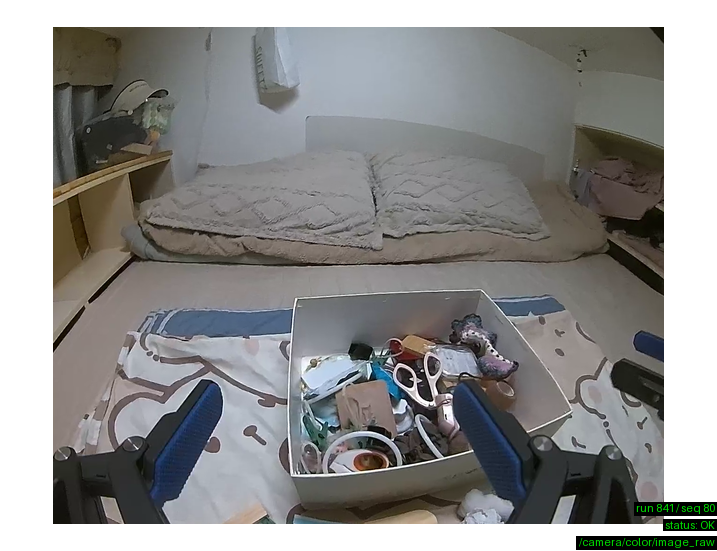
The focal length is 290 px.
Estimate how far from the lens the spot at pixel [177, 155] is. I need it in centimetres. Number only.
93.8
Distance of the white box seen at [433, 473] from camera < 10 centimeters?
No
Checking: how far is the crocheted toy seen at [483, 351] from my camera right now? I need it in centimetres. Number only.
39.2
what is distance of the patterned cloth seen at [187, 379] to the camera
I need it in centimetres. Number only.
36.3
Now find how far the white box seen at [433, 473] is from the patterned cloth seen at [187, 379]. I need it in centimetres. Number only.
36.5
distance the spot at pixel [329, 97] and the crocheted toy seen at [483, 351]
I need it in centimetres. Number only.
101.2
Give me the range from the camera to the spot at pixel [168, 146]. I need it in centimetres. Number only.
91.1
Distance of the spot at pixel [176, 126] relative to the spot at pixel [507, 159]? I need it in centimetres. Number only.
144.2
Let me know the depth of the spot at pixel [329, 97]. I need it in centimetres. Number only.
95.3
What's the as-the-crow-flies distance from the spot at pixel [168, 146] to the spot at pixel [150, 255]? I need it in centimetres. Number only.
54.6
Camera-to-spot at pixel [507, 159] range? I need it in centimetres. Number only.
115.4
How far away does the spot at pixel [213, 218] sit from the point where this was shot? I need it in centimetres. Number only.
72.4
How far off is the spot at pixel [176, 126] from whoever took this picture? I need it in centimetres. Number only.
88.0
